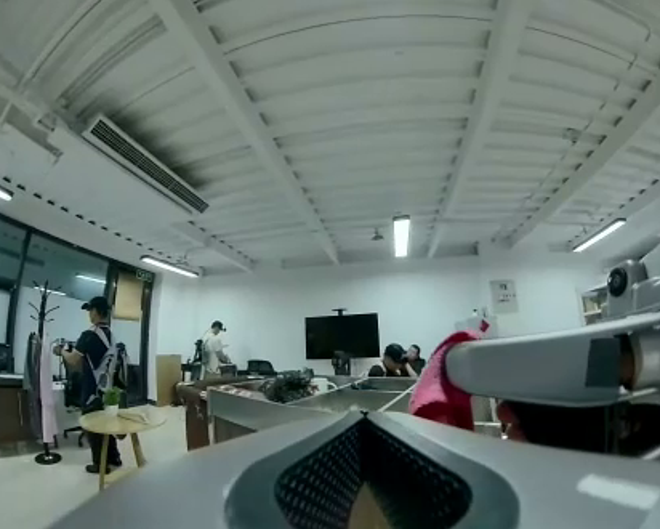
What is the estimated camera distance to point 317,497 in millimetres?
62

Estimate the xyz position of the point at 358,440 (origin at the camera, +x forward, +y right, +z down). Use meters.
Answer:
(0.087, 0.010, 0.075)

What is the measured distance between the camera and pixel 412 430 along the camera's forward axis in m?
0.073

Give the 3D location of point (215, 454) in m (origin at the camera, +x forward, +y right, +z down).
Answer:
(0.061, -0.038, 0.058)

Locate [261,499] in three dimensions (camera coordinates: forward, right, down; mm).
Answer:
(44, -19, 57)

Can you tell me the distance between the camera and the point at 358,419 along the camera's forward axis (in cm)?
8.9

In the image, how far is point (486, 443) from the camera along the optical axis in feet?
0.182

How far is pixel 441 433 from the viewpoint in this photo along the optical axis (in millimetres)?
67

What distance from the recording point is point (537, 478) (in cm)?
3.4

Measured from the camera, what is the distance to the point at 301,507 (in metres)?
0.055

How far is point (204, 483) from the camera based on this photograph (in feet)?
0.156

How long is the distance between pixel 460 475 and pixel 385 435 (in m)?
0.038

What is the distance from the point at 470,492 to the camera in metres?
0.038
